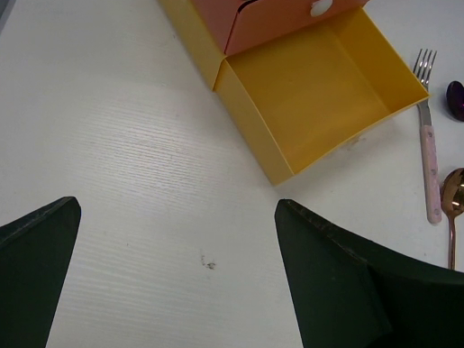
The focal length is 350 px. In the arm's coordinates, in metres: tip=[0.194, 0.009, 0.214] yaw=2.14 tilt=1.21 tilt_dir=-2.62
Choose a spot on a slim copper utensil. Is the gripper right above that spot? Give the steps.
Slim copper utensil: pixel (460, 184)
Spot straight below the gripper: (161, 249)
Gap right in the picture ≈ 0.321 m
Gap up in the picture ≈ 0.069 m
Picture right, in the arm's axes = (cos(yaw), sin(yaw)) = (cos(2.14), sin(2.14)) = (-0.539, 0.842)
Picture up, in the arm's axes = (-sin(yaw), cos(yaw)) = (-0.842, -0.539)
Move = gap right * picture right + gap up * picture up = 0.321 * (-0.539, 0.842) + 0.069 * (-0.842, -0.539) = (-0.231, 0.233) m
New position = tip + move = (0.194, 0.009) + (-0.231, 0.233) = (-0.037, 0.242) m
Length of the move = sqrt((-0.231)^2 + 0.233^2) = 0.328 m
Lined up (within 0.02 m)? 0.328 >= 0.02, so no
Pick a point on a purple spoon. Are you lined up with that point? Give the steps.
Purple spoon: pixel (457, 96)
Spot straight below the gripper: (161, 249)
Gap right in the picture ≈ 0.346 m
Gap up in the picture ≈ 0.179 m
Picture right, in the arm's axes = (cos(yaw), sin(yaw)) = (cos(2.14), sin(2.14)) = (-0.539, 0.842)
Picture up, in the arm's axes = (-sin(yaw), cos(yaw)) = (-0.842, -0.539)
Move = gap right * picture right + gap up * picture up = 0.346 * (-0.539, 0.842) + 0.179 * (-0.842, -0.539) = (-0.337, 0.195) m
New position = tip + move = (0.194, 0.009) + (-0.337, 0.195) = (-0.143, 0.204) m
Length of the move = sqrt((-0.337)^2 + 0.195^2) = 0.389 m
Lined up (within 0.02 m)? 0.389 >= 0.02, so no
